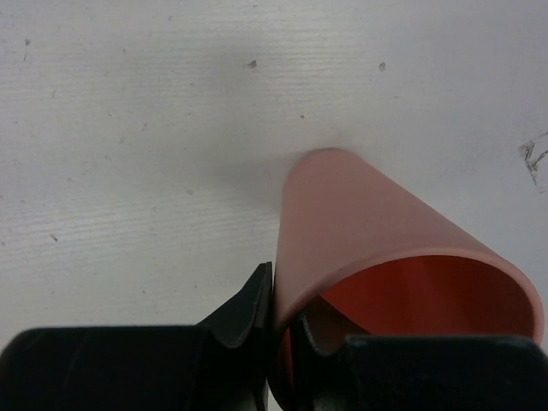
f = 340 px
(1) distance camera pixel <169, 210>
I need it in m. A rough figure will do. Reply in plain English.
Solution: Roughly 0.21 metres from the viewpoint.
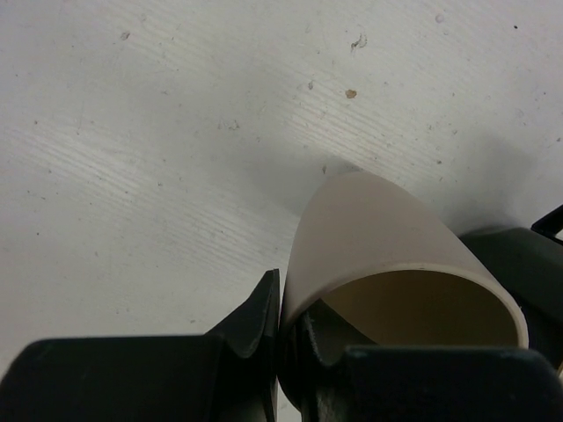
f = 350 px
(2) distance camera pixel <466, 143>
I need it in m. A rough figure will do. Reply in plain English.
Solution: Roughly 0.21 metres from the viewpoint.
